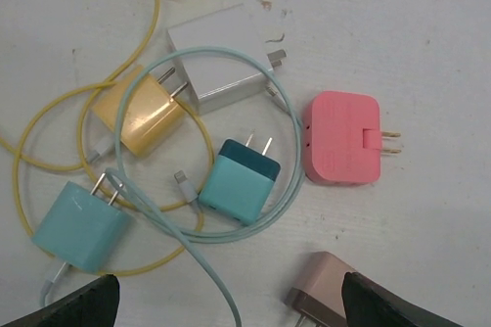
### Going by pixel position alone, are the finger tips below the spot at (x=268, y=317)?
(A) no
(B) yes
A

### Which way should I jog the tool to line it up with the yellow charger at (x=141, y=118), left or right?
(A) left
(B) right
A

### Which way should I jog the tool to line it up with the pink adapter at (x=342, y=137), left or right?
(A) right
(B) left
A

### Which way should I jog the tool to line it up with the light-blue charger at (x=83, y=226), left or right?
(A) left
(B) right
A

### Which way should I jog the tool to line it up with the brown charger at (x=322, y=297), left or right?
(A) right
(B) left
A

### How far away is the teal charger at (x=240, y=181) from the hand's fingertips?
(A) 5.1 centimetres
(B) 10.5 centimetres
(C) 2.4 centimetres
B

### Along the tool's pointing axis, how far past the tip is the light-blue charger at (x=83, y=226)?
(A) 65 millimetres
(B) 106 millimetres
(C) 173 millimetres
A

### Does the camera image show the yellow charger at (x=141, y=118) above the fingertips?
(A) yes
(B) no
A

